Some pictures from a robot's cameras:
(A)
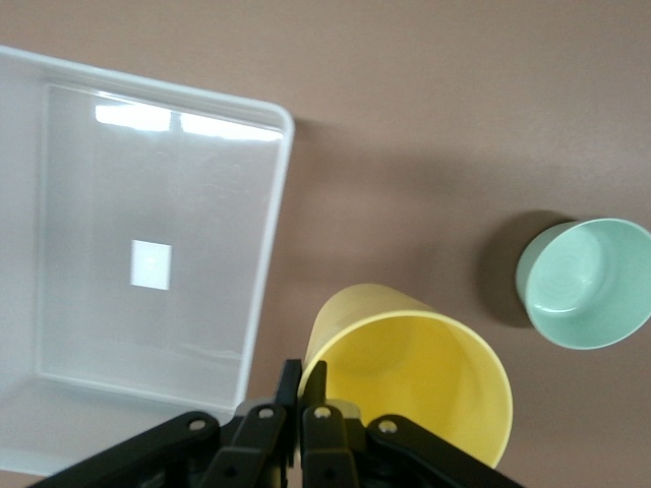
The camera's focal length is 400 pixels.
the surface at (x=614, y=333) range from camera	0.358 metres
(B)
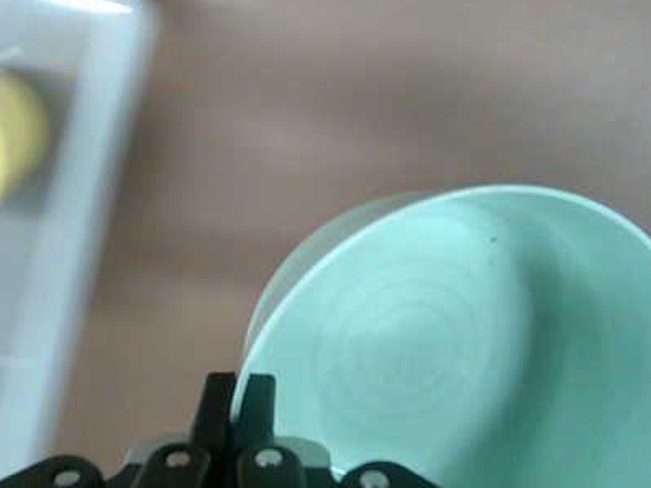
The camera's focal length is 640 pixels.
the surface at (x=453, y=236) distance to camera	0.189 metres
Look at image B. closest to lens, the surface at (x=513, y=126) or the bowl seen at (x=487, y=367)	The bowl seen at (x=487, y=367)
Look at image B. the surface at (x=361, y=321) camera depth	0.195 metres
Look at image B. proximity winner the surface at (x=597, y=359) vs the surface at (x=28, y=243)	The surface at (x=597, y=359)
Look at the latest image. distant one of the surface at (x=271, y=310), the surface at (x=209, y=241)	The surface at (x=209, y=241)
